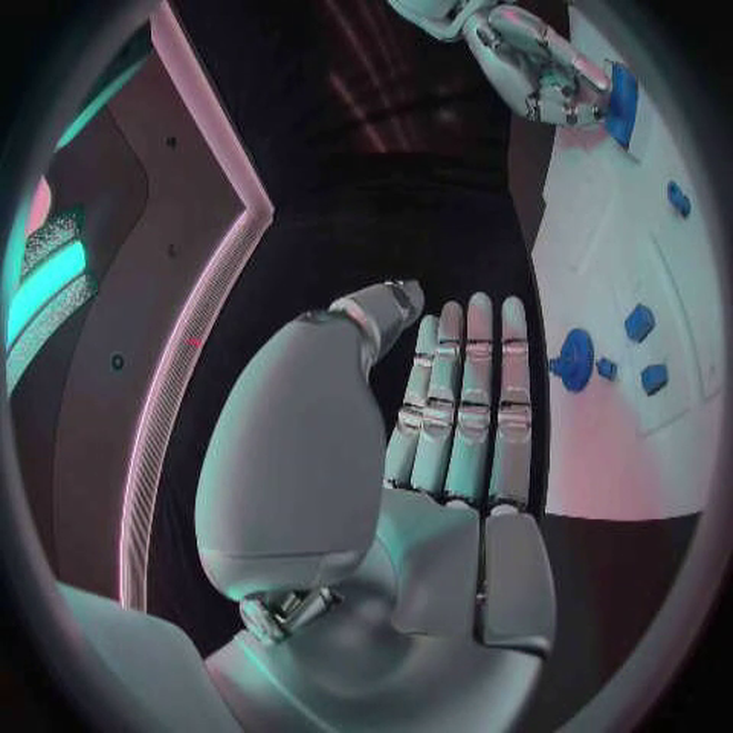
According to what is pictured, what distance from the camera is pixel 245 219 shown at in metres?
1.412

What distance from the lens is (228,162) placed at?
1169 millimetres

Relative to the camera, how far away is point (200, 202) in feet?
3.606

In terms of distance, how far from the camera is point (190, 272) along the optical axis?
1.162 meters

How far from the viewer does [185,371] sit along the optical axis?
3.882 feet

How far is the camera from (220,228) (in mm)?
1290

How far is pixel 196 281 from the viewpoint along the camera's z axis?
1.212 m
